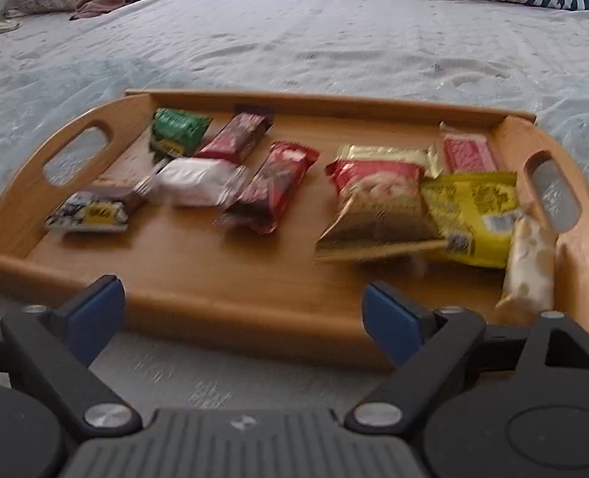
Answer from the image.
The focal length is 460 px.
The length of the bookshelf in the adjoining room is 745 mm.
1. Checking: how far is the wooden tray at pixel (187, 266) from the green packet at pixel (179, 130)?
13.1 centimetres.
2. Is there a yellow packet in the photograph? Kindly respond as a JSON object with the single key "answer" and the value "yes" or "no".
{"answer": "yes"}
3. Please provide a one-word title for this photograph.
Snacks
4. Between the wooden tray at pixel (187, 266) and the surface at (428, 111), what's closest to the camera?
The wooden tray at pixel (187, 266).
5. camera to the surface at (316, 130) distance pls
37.0 centimetres.
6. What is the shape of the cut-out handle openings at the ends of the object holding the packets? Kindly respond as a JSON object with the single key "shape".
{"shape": "oval"}
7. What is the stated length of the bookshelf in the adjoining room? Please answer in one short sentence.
The bookshelf is 745 mm long.
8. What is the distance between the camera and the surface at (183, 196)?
27.9 centimetres.
